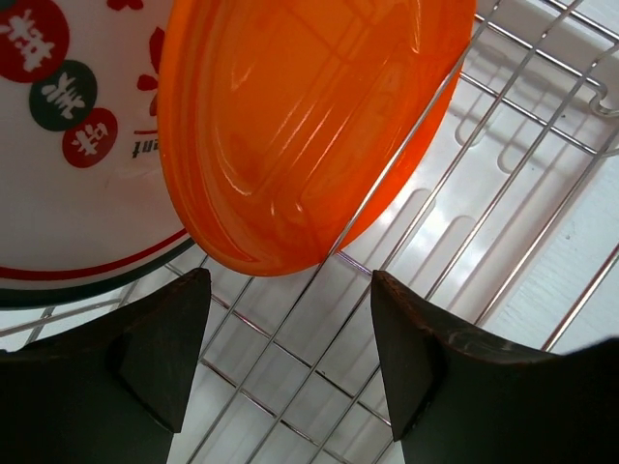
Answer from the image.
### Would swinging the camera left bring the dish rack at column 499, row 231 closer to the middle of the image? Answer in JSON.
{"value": "no"}

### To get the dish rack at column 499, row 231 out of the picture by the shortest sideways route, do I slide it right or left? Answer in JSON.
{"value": "right"}

